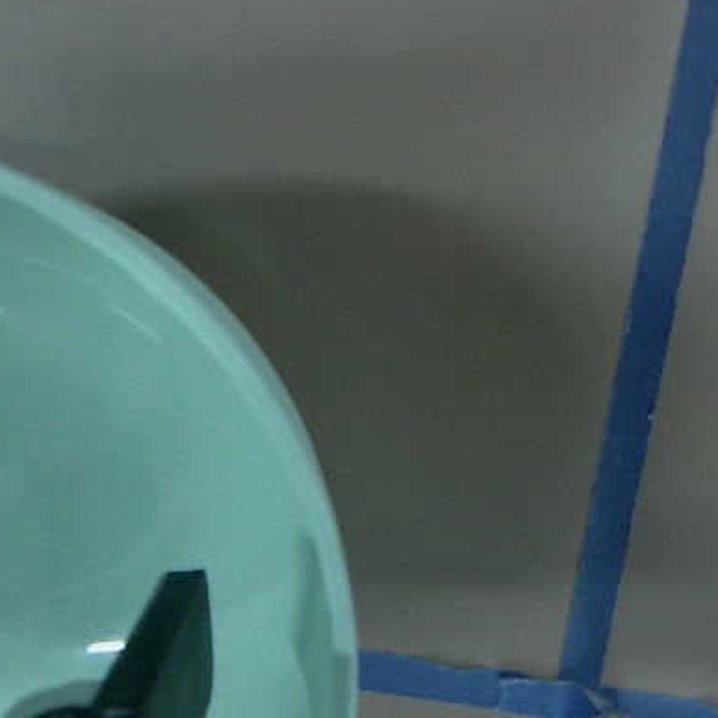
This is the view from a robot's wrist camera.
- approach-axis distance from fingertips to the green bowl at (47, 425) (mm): 21
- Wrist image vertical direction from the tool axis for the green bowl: up
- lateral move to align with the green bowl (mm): 86 to the left
